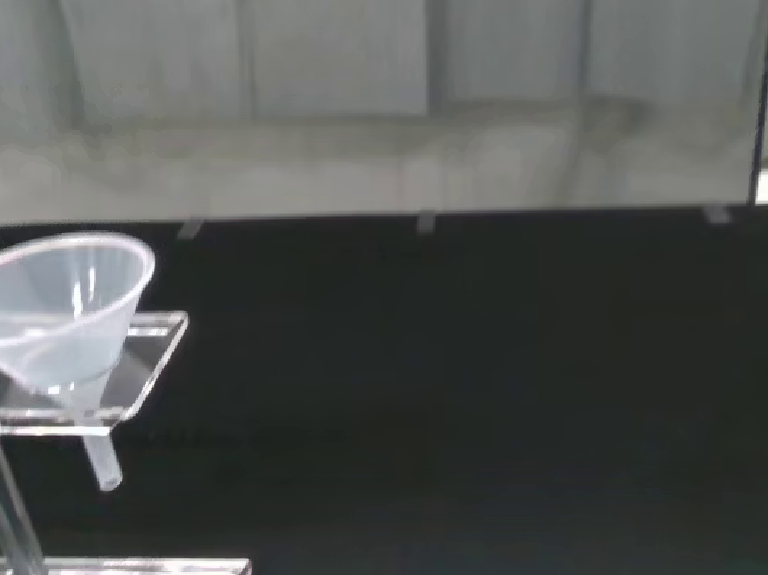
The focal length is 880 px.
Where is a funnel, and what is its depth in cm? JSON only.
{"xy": [60, 296], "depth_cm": 39.7}
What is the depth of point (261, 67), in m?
1.206
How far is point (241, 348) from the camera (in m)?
0.729
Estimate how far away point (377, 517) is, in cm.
55.5
